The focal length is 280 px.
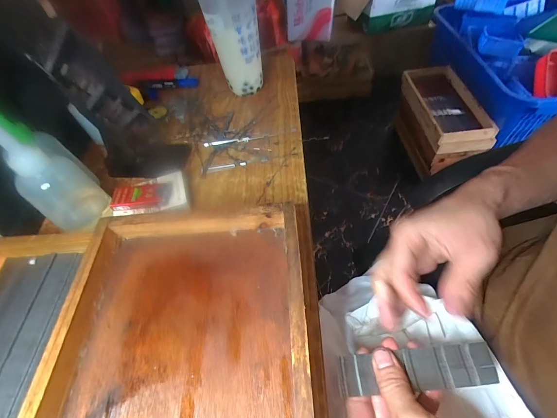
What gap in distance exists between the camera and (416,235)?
26.2 cm

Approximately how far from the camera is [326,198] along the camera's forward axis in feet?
4.026

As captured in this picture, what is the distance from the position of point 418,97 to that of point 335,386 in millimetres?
1298

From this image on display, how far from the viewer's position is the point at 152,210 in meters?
0.340

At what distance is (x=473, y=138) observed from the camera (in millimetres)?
1036

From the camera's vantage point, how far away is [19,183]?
0.277m

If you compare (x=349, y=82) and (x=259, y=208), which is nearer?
(x=259, y=208)

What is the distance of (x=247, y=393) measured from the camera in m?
0.209

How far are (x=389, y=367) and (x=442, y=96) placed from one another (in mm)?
1299

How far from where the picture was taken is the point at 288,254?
23.9 cm

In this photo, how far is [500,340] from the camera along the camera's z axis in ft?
0.963

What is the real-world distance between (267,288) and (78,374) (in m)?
0.165

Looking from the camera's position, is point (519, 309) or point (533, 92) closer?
point (519, 309)

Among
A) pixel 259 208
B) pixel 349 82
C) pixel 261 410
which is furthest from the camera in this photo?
pixel 349 82

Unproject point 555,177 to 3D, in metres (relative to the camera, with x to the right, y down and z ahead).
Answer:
(0.300, -0.035, 0.306)

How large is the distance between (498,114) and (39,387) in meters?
1.373

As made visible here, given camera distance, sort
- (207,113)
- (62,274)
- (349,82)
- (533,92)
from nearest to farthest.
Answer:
(62,274) < (207,113) < (533,92) < (349,82)

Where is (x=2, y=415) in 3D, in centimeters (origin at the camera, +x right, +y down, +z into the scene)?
(-23.4, 17.5, 23.9)

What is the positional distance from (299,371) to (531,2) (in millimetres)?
1852

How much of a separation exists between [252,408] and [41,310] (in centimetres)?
24.5

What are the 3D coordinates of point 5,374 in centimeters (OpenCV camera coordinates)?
(-25.0, 15.1, 25.8)

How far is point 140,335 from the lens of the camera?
0.785 feet
